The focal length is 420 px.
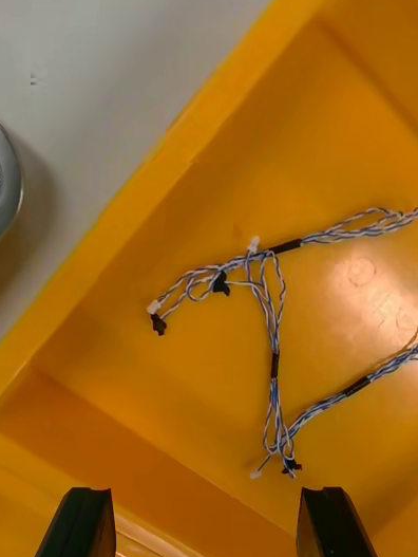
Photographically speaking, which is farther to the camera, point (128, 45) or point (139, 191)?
point (128, 45)

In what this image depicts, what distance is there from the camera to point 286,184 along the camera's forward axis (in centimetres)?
25.4

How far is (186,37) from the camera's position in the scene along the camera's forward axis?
231 mm

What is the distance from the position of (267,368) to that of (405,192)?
0.143 meters

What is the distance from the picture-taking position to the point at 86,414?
264 millimetres

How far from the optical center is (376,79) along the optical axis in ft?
0.801

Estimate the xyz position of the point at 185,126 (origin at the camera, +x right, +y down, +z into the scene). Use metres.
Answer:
(-0.010, -0.064, 0.179)

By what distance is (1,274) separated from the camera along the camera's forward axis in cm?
25.0

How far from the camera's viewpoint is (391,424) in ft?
0.999

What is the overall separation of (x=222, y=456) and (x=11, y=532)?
164mm

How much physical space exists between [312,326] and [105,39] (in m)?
0.209

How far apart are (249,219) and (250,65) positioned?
9.7 cm

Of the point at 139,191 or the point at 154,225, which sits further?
the point at 154,225

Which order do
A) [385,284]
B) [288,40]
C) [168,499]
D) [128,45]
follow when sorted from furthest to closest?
[385,284], [168,499], [128,45], [288,40]

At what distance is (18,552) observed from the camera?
295 millimetres

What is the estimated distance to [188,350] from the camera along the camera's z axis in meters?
0.272

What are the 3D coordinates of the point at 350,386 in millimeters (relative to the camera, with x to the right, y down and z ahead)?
(100, 76, 291)

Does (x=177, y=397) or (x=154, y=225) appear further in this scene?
(x=177, y=397)

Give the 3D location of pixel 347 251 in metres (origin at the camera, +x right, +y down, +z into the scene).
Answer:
(0.089, -0.017, 0.268)

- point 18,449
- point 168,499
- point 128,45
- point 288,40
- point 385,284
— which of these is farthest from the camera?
point 385,284

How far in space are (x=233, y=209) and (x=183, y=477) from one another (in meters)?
0.186

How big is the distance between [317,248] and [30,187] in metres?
0.176

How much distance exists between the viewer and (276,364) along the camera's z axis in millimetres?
278
